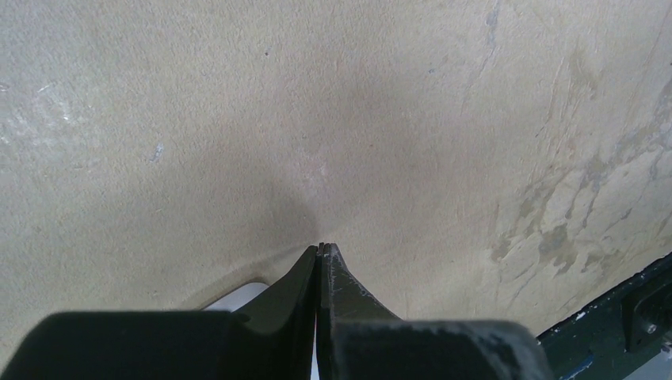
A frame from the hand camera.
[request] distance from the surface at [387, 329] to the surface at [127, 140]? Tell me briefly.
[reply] The 3D distance between the surface at [387, 329] and the surface at [127, 140] comes to 12.2 cm.
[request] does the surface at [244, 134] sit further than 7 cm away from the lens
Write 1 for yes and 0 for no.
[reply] 1
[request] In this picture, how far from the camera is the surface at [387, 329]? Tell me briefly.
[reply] Seen from the camera, the surface at [387, 329] lies at a depth of 3.3 cm.
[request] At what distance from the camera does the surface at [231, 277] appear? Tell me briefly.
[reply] The surface at [231, 277] has a depth from the camera of 15.3 cm.
